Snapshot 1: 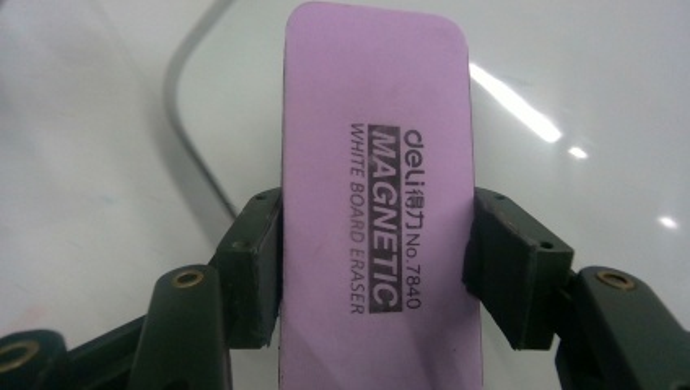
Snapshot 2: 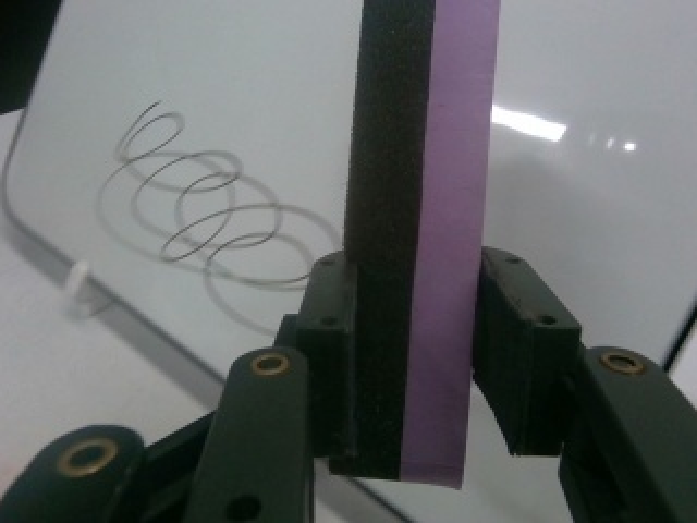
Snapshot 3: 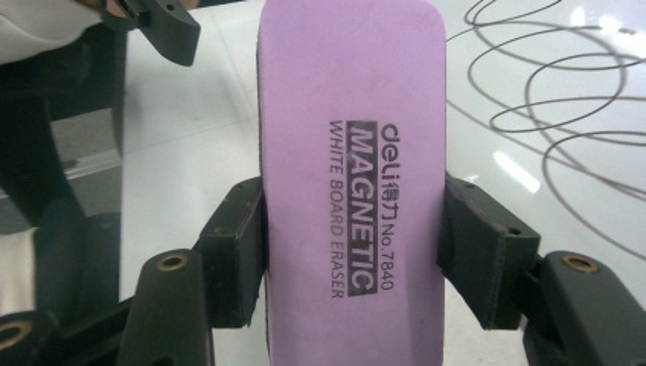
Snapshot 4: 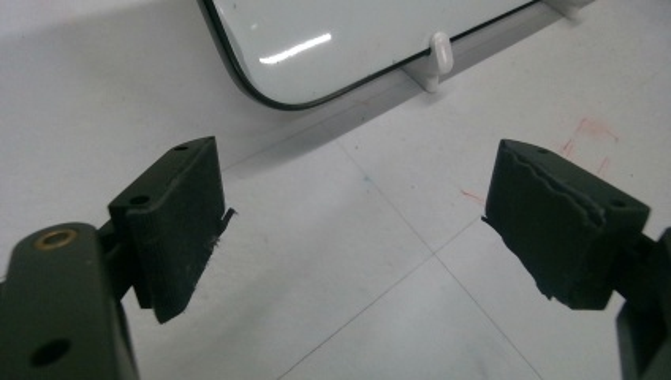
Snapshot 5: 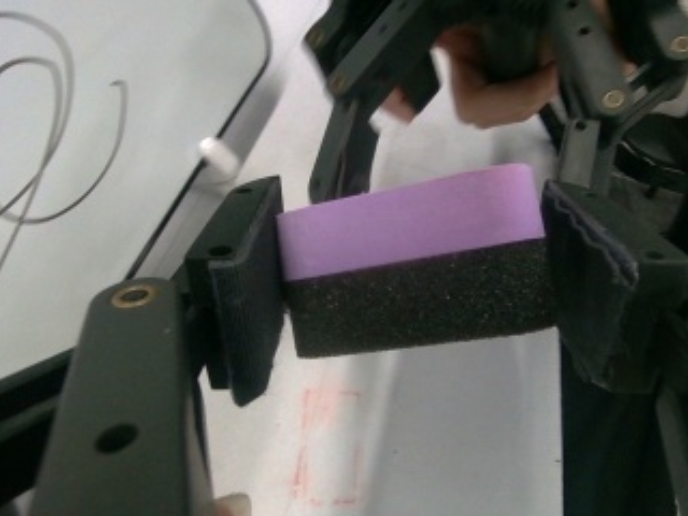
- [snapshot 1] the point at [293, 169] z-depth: 0.082 m
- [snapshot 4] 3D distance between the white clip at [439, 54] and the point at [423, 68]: 0.016 m
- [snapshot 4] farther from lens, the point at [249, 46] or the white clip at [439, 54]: the white clip at [439, 54]
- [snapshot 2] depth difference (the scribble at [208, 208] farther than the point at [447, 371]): 0.150 m
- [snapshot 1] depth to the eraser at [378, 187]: 0.084 m
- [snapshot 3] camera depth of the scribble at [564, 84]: 0.158 m
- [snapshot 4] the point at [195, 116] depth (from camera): 0.187 m
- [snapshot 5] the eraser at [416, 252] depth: 0.094 m
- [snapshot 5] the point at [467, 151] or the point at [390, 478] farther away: the point at [467, 151]
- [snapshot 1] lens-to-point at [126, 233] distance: 0.156 m
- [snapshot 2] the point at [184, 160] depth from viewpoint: 0.256 m
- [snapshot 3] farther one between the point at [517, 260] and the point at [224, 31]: the point at [224, 31]
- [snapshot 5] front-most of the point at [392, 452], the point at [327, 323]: the point at [327, 323]
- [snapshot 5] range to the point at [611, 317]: 0.076 m
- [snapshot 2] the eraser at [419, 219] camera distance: 0.094 m
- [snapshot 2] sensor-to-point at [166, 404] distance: 0.254 m
